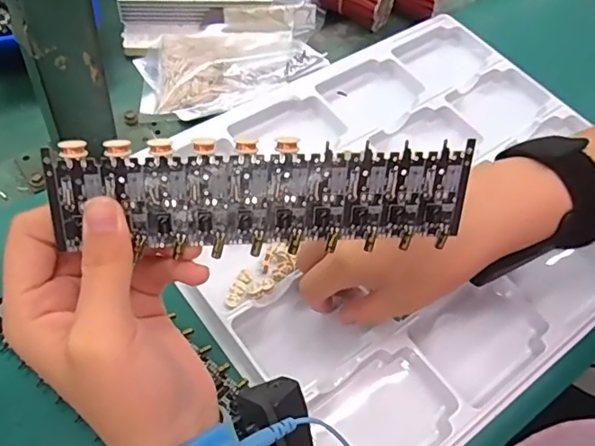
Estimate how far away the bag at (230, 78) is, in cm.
44.9
